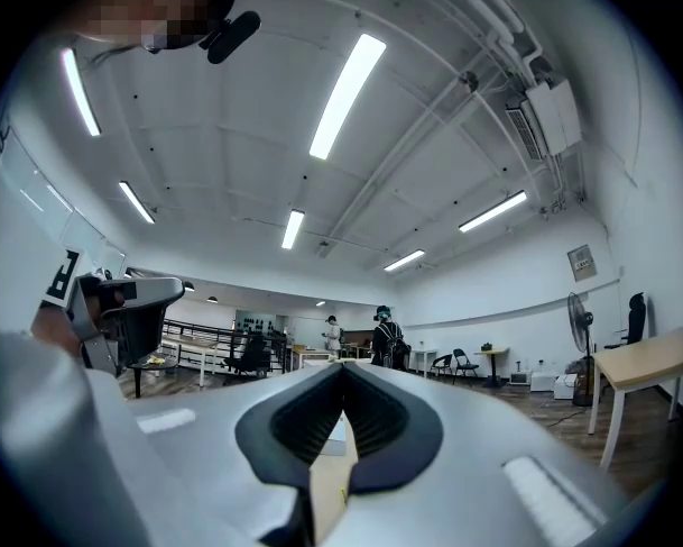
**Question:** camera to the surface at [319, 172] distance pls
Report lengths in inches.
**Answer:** 103.2

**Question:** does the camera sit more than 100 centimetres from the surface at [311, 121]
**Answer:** Yes.

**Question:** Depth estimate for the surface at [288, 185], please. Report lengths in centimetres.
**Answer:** 290.6

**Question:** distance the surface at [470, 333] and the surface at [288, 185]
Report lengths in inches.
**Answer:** 206.5

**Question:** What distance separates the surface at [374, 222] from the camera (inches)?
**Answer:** 142.4

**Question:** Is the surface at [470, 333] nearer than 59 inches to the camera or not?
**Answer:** No.

